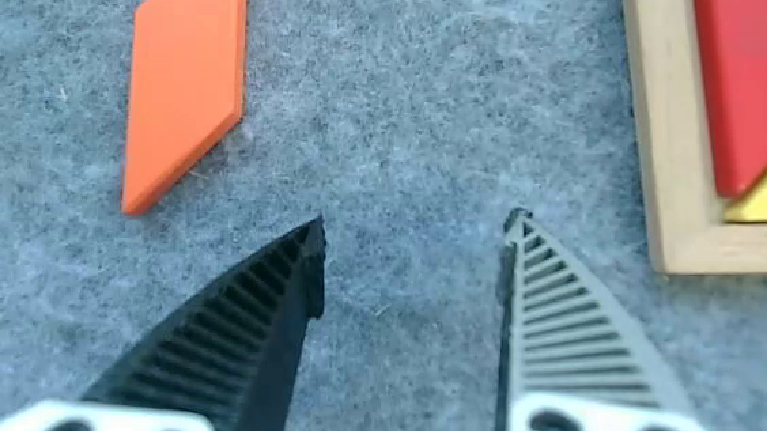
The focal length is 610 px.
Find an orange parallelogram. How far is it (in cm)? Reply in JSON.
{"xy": [189, 26], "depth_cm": 14.2}
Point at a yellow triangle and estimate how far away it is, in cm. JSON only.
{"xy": [760, 205], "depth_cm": 12.1}
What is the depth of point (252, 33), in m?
0.148
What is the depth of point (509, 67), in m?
0.139
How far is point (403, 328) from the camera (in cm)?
13.3
